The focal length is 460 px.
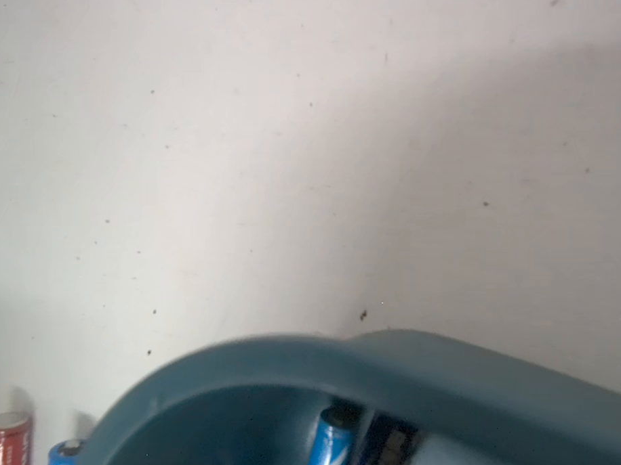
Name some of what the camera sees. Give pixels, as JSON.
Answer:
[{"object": "wall", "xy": [480, 364]}]

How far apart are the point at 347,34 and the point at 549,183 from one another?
6.1cm

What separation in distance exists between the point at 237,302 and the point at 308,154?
0.150 feet

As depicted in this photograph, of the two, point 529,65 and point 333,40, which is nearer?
point 529,65

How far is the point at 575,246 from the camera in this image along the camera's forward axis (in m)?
0.10

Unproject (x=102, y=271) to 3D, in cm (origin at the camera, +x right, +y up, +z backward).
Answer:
(-6.8, -1.3, -16.0)

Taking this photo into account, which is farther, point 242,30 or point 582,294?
point 242,30

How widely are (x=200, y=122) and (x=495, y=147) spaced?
8.5 centimetres

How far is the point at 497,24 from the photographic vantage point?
0.343 ft

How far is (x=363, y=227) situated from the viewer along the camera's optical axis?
4.71 inches

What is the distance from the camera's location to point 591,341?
96mm

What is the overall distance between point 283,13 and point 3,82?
0.373 ft

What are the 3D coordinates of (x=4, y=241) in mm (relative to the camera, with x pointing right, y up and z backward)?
(-112, -4, -182)

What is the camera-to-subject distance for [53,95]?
0.17 metres

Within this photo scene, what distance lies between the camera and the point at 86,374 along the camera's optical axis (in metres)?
0.17

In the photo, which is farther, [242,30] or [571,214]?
[242,30]

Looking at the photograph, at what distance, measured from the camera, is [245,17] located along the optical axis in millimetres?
134

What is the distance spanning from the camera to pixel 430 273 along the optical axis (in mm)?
112
